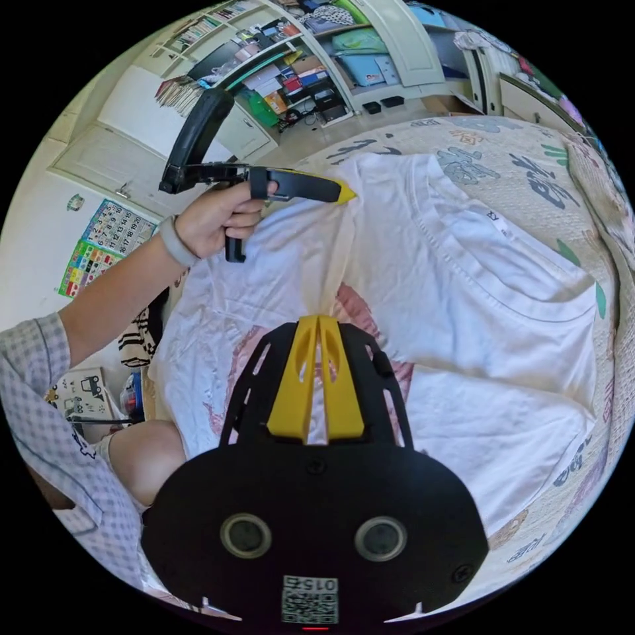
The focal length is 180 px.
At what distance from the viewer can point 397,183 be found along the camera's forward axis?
0.173 metres

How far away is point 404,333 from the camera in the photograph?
0.144m

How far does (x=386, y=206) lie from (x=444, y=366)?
0.566 ft

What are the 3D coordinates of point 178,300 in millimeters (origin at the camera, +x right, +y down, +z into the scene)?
(-329, -54, 365)

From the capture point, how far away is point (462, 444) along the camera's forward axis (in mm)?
103

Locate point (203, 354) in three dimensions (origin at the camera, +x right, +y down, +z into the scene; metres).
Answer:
(-0.186, 0.051, 0.266)

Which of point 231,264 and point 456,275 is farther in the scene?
point 231,264

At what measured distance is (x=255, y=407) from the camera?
0.065 m

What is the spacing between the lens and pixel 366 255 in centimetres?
17.3

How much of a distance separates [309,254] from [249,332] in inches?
4.78

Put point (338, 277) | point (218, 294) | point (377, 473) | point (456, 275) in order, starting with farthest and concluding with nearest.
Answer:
point (218, 294)
point (338, 277)
point (456, 275)
point (377, 473)

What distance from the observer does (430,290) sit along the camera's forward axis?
0.138 meters

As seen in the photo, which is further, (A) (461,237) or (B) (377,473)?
(A) (461,237)

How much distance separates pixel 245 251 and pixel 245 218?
0.087 metres

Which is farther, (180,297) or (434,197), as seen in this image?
(180,297)

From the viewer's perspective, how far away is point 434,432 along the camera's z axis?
11.7 cm

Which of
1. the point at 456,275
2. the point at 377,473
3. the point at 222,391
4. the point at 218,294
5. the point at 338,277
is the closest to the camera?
the point at 377,473

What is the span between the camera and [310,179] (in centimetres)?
16.4

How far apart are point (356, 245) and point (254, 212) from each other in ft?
0.419

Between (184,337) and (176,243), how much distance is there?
0.212m

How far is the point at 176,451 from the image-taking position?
285 mm

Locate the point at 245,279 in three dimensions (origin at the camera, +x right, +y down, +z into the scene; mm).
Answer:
(-105, -64, 253)

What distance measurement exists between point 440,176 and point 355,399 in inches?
9.90
